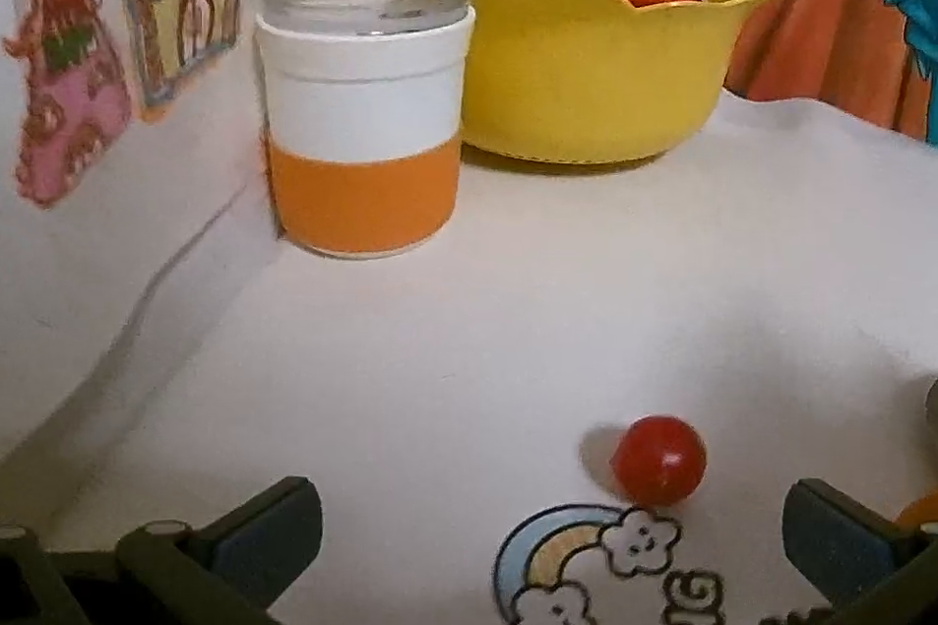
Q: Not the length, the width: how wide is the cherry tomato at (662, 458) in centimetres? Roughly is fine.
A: I'd put it at 2cm.
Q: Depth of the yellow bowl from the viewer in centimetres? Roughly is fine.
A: Depth: 30cm.
